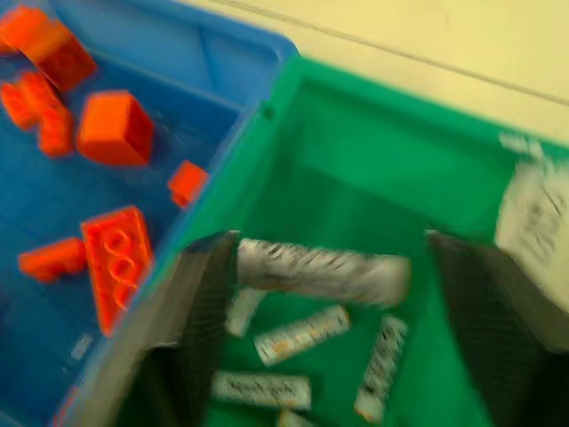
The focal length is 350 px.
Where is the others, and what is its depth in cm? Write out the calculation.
Location: (302, 336)
Endpoints: (258, 354), (347, 314)
Size in pixels = √((347 − 258)² + (354 − 314)²) = 98 px
True size ≈ 5.0 cm
Distance from the camera = focal length × true size / size in pixels = 350 × 5.0 / 98 = 17.9 cm
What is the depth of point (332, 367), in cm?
17.6
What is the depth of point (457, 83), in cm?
25.2
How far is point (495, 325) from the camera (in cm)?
6.6
